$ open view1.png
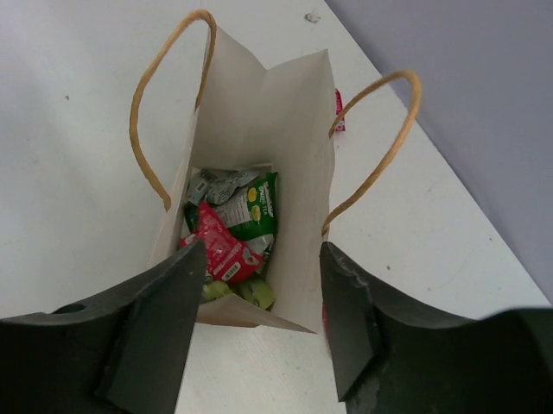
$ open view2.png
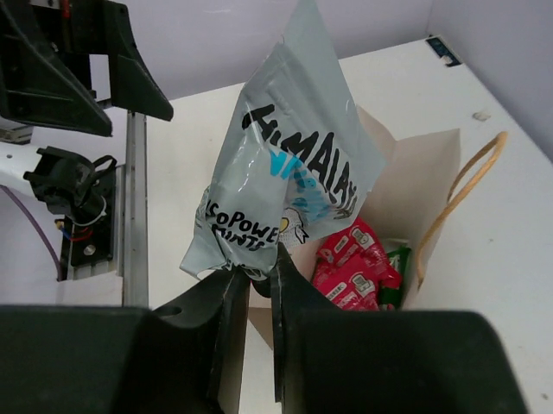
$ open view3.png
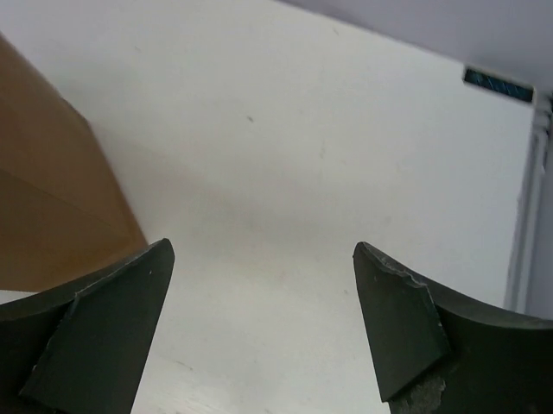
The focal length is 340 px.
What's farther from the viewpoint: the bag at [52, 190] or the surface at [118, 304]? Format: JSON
{"result": "bag at [52, 190]"}
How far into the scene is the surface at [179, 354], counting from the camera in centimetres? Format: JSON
{"result_cm": 38.2}
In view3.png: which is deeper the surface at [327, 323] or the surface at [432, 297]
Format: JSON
{"result": "surface at [327, 323]"}
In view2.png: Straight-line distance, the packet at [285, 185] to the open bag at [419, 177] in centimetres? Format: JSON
{"result_cm": 26.0}
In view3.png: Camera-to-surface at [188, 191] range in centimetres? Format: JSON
{"result_cm": 43.6}
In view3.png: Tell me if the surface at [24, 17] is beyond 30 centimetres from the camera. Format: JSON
{"result": true}
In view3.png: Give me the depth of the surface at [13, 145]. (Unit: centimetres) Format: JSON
{"result_cm": 21.4}
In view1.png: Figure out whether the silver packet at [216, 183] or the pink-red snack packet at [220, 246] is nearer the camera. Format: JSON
{"result": "pink-red snack packet"}
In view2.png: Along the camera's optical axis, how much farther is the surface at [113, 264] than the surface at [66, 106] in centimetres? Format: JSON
{"result_cm": 29.8}
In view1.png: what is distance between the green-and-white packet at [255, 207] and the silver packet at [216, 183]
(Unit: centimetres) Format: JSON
{"result_cm": 7.3}
